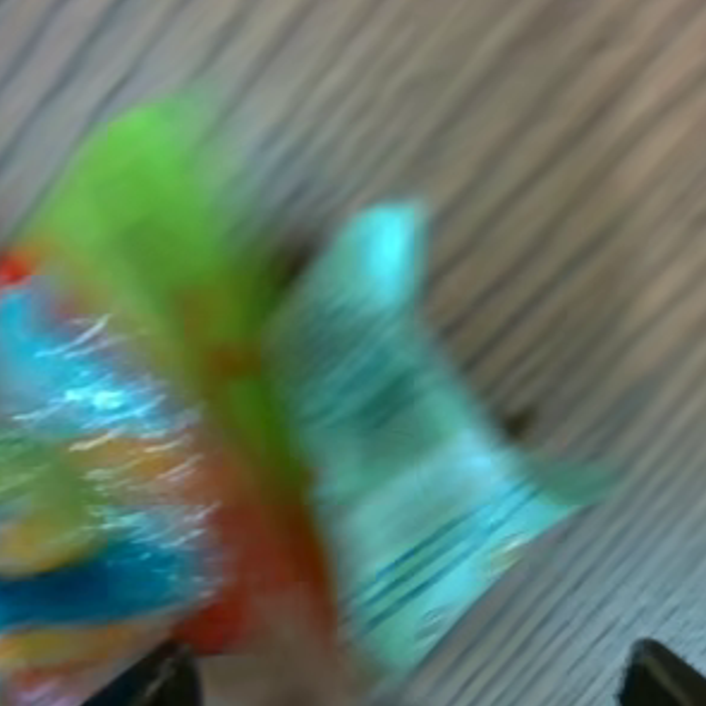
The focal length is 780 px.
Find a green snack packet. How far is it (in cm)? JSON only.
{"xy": [431, 503], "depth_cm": 17.3}
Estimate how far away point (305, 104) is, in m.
0.166
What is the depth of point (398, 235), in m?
0.170
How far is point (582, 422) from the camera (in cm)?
18.0
